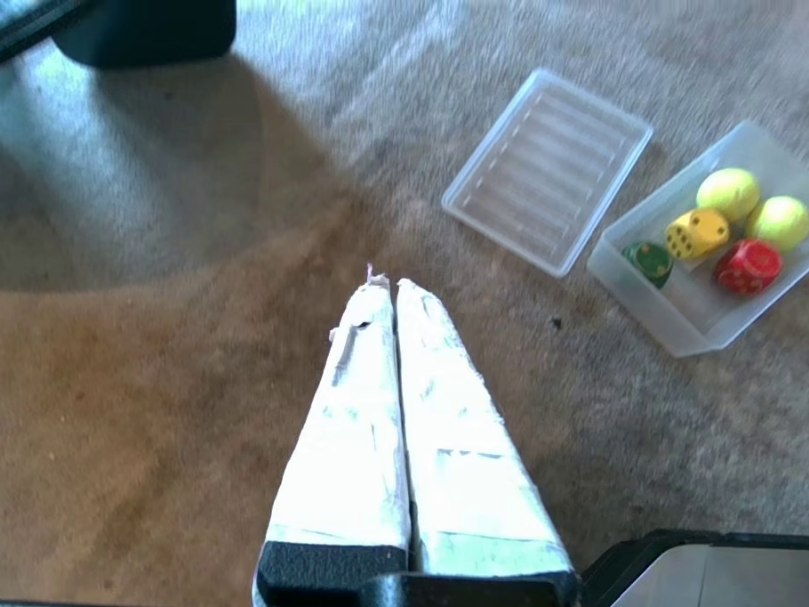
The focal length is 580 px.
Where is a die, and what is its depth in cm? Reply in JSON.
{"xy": [748, 268], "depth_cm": 67.9}
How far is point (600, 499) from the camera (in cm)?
65.1
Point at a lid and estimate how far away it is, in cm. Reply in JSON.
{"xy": [535, 185], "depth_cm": 77.0}
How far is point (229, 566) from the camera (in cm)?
63.2
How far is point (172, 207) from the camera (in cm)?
76.8
